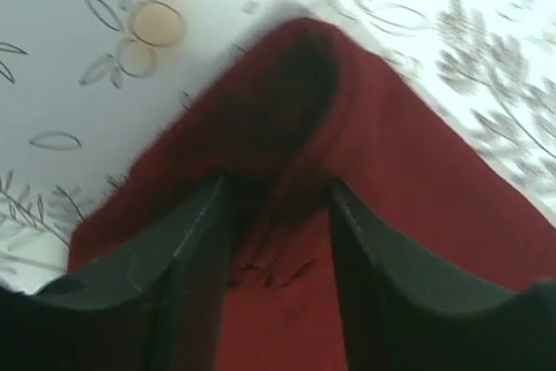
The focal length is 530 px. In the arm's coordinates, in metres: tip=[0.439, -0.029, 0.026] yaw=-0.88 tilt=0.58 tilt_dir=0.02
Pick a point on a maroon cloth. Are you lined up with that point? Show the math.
Maroon cloth: pixel (310, 109)
Where the gripper would land: (275, 189)
Gap right in the picture ≈ 0.011 m
Gap up in the picture ≈ 0.022 m
Picture right, in the arm's axes = (cos(yaw), sin(yaw)) = (cos(-0.88), sin(-0.88)) = (0.637, -0.771)
Picture up, in the arm's axes = (-sin(yaw), cos(yaw)) = (0.771, 0.637)
Move = gap right × picture right + gap up × picture up = 0.011 × (0.637, -0.771) + 0.022 × (0.771, 0.637) = (0.024, 0.006) m
New position = tip + move = (0.439, -0.029) + (0.024, 0.006) = (0.463, -0.023) m
Distance to move = √(0.024² + 0.006²) = 0.025 m
Lined up (within 0.02 m)? 0.025 ≥ 0.02, so no
